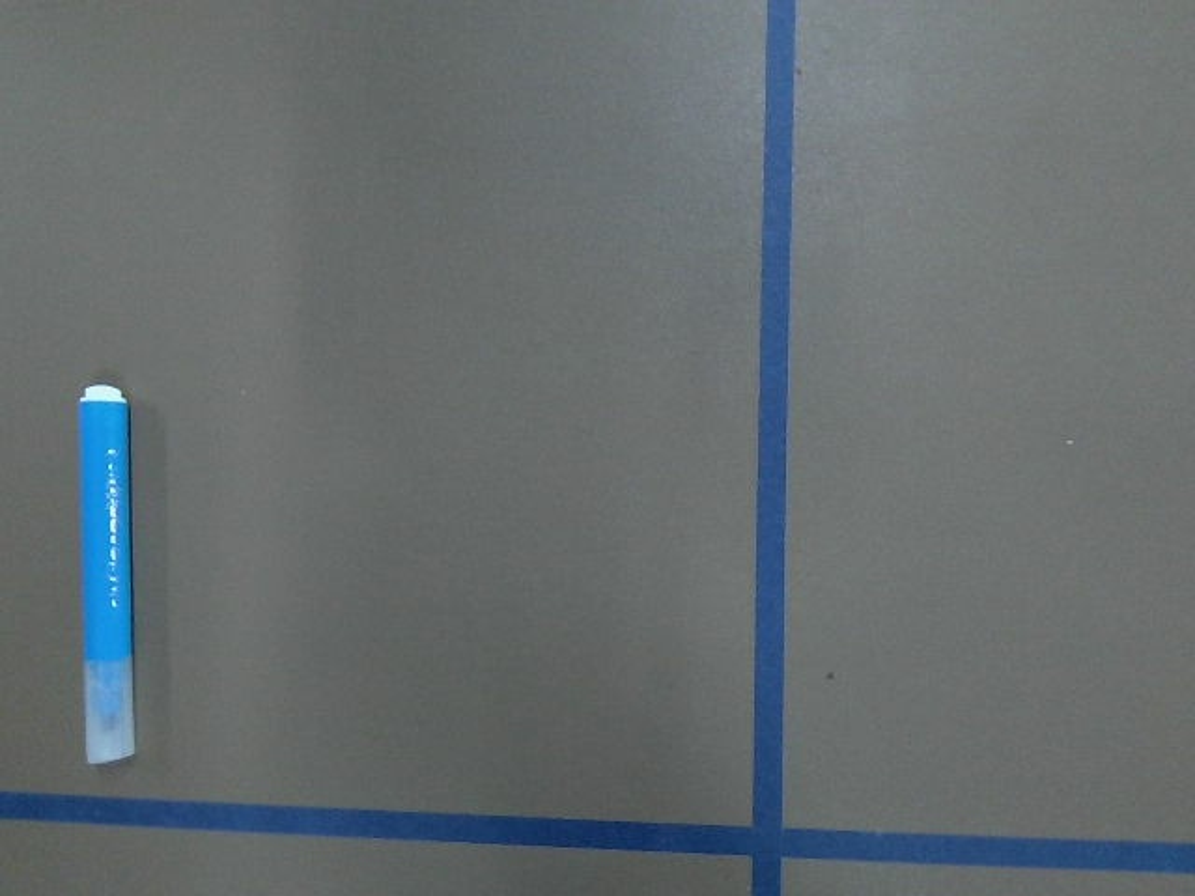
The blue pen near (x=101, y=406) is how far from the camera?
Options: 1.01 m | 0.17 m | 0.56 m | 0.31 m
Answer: 0.31 m
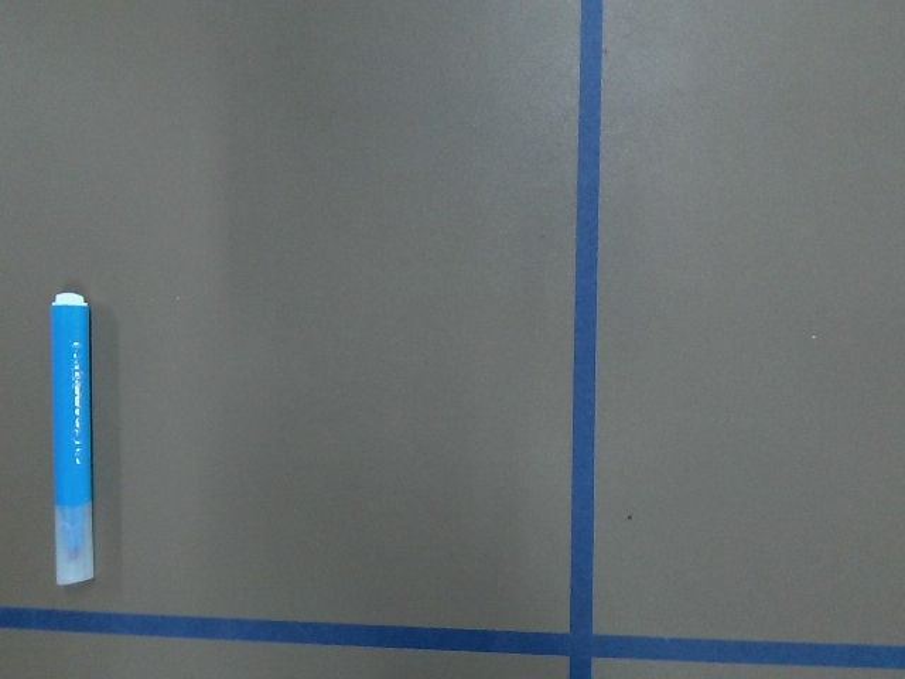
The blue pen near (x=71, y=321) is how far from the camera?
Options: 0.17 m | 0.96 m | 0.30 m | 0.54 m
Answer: 0.30 m
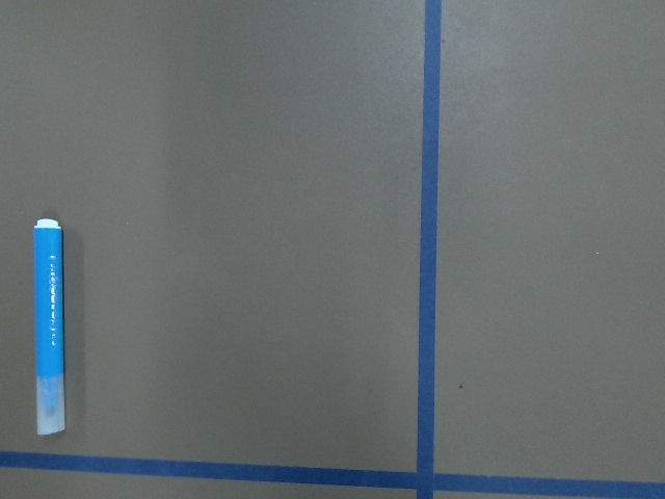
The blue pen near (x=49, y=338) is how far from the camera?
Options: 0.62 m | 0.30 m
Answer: 0.30 m
